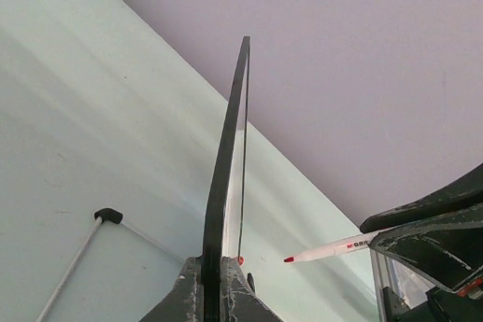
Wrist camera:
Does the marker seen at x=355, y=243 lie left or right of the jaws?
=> Should be right.
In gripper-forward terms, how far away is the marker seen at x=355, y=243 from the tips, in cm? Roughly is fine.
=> Close to 9 cm.
